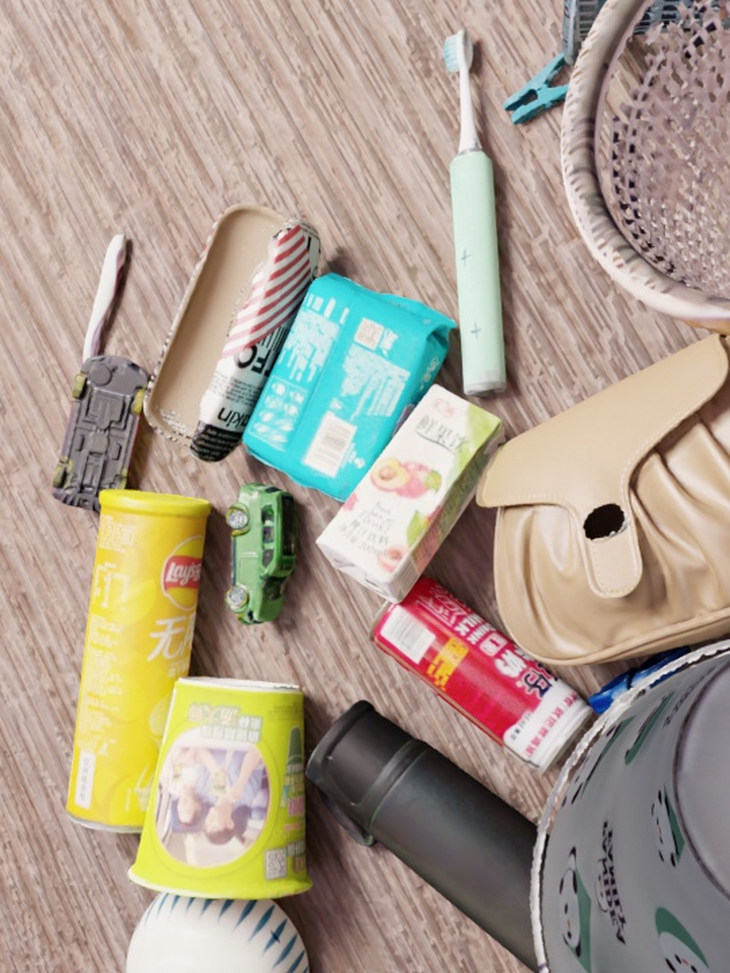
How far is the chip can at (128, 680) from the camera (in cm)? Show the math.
Edge pixels: (156, 493), (117, 832)
True size across the view ≈ 22.1 cm
Apparent size = √((156 - 117)² + (832 - 493)²) = 341 px
Focal length ≈ 1240 px
Distance from the camera = focal length × true size / apparent size = 1240 × 22.1 / 341 = 80.4 cm
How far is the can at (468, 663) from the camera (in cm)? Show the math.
Edge pixels: (388, 605), (568, 745)
True size across the view ≈ 13.6 cm
Apparent size = √((568 - 388)² + (745 - 605)²) = 228 px
Distance from the camera = focal length × true size / apparent size = 1240 × 13.6 / 228 = 74.0 cm
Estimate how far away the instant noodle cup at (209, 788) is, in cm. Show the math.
Edge pixels: (219, 678), (219, 899)
True size across the view ≈ 13.7 cm
Apparent size = 899 - 678 = 221 px
Distance from the camera = focal length × true size / apparent size = 1240 × 13.7 / 221 = 76.9 cm
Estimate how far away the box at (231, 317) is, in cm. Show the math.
Edge pixels: (281, 215), (177, 442)
True size across the view ≈ 15.8 cm
Apparent size = √((281 - 177)² + (442 - 215)²) = 250 px
Distance from the camera = focal length × true size / apparent size = 1240 × 15.8 / 250 = 78.4 cm
